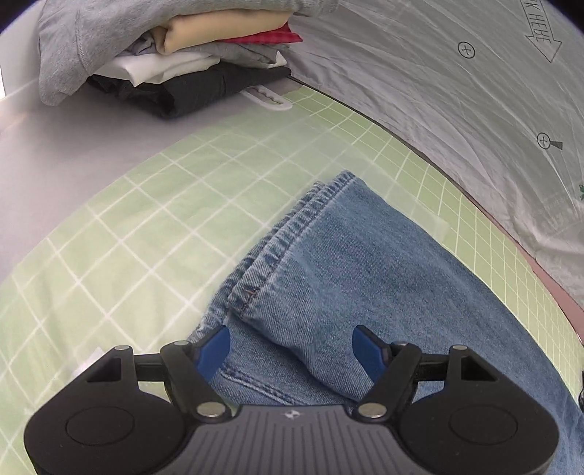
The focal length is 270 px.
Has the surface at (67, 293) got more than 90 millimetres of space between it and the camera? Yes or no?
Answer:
yes
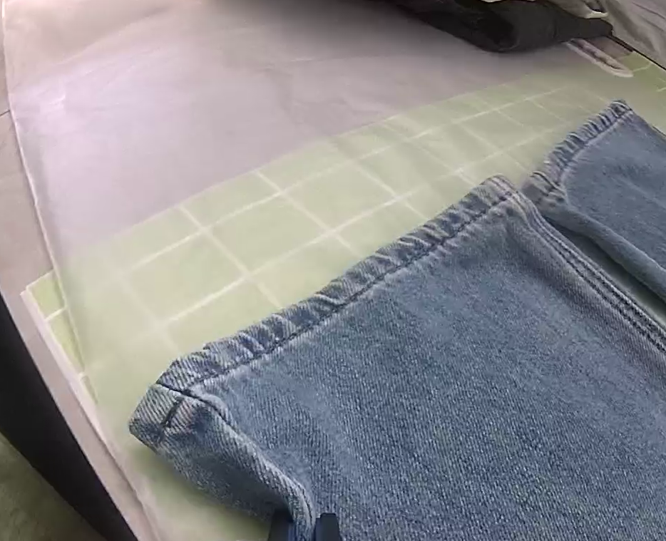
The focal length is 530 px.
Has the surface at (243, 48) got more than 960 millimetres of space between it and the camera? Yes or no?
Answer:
no
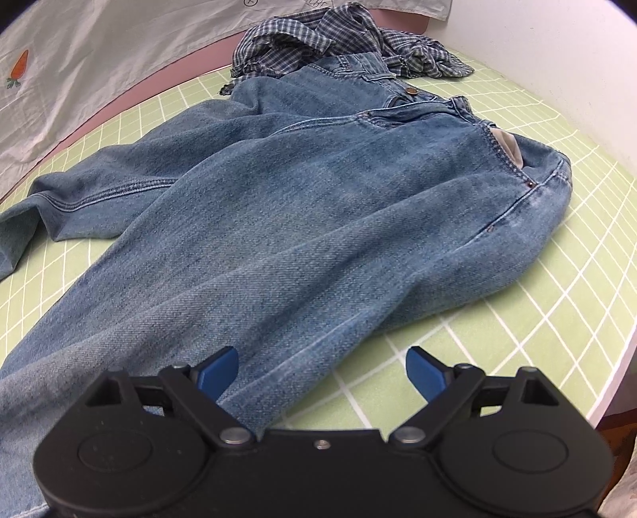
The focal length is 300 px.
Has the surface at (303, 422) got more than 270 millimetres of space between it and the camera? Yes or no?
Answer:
no
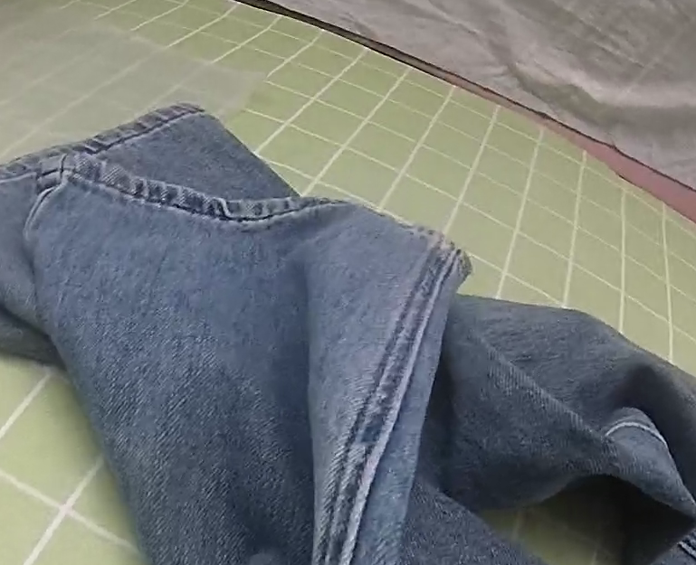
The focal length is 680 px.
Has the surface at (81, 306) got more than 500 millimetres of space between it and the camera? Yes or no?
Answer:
no
